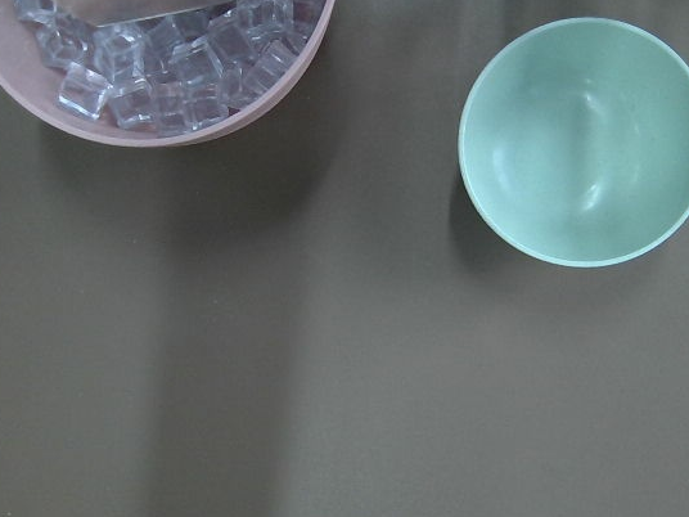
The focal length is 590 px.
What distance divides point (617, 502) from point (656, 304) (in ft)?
0.423

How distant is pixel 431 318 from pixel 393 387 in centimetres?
5.1

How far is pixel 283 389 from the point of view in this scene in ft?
1.275

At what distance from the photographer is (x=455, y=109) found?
1.259 ft

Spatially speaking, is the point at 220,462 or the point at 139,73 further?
the point at 220,462

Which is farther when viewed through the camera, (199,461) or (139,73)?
(199,461)

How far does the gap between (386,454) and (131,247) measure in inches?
8.47

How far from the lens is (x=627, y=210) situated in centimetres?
35.5

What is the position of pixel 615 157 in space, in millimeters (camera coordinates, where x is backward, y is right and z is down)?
(-369, 169, -63)

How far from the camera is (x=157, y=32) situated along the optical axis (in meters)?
0.331

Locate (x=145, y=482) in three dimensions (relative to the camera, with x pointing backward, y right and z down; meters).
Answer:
(-0.393, -0.131, 0.148)

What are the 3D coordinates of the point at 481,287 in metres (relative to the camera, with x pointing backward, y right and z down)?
(-0.382, 0.088, 0.019)

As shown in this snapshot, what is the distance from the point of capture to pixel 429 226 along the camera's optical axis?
384mm

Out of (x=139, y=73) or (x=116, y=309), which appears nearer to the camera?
(x=139, y=73)

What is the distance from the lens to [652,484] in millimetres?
374

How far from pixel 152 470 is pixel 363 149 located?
25.2 centimetres

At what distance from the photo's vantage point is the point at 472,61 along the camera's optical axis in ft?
1.258

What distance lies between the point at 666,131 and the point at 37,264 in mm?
403

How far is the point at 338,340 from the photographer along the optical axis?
38.7 cm

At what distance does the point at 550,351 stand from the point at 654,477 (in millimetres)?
103

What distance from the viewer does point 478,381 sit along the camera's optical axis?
15.02 inches
